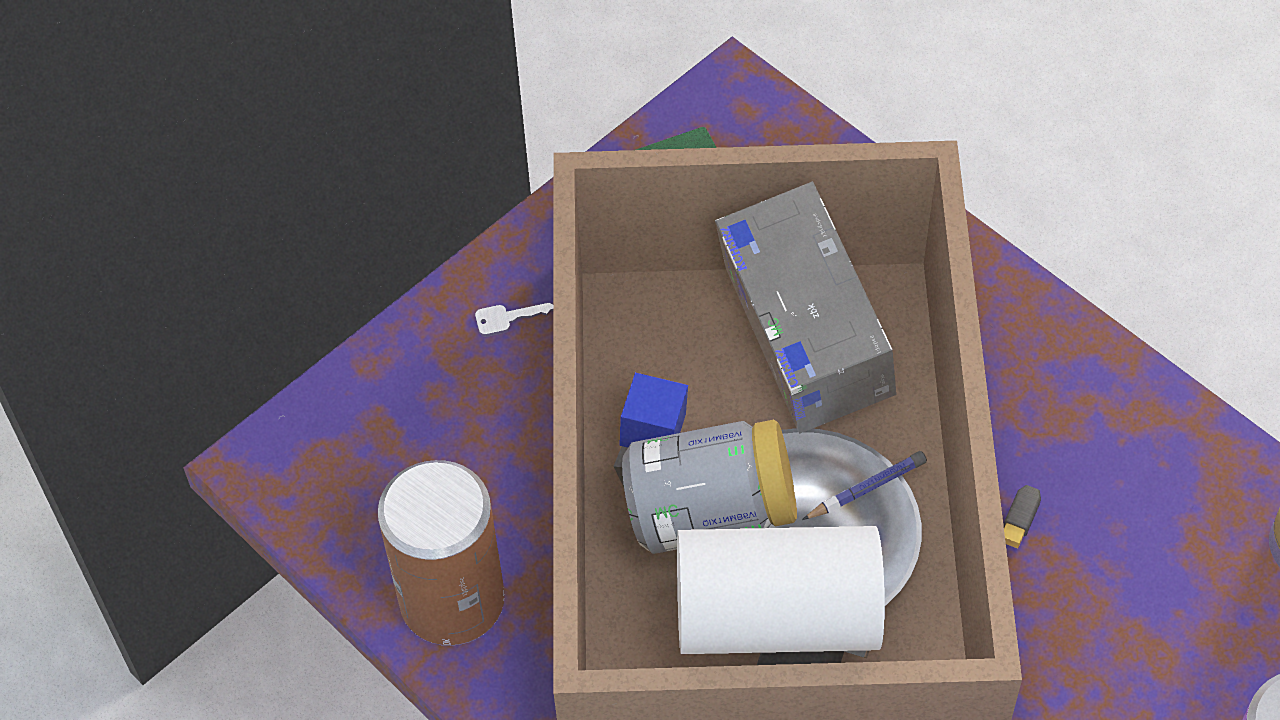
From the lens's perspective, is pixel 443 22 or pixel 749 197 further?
pixel 443 22

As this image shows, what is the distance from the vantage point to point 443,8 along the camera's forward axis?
6.242 ft

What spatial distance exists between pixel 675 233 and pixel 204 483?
351 millimetres

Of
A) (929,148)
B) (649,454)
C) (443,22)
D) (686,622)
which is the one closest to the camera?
(686,622)

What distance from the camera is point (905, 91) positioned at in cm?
260.6

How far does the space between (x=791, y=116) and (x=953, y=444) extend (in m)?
0.321

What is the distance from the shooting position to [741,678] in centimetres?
129.3

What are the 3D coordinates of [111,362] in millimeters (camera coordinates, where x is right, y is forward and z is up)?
(-424, 1866, -2)

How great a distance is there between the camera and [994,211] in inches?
98.91

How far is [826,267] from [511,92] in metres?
0.689

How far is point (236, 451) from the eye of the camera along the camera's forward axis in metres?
1.521

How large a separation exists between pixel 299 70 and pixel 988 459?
0.707 meters

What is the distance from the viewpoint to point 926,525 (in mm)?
1476

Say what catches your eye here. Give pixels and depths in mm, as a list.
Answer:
- mug (780, 590): 1268 mm
- pencil (868, 485): 1441 mm

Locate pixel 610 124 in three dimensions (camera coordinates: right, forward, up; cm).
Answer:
(-3.3, 259.0, 26.2)

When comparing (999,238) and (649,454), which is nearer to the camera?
(649,454)

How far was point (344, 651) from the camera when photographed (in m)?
2.245

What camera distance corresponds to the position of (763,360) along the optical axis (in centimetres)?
154.6
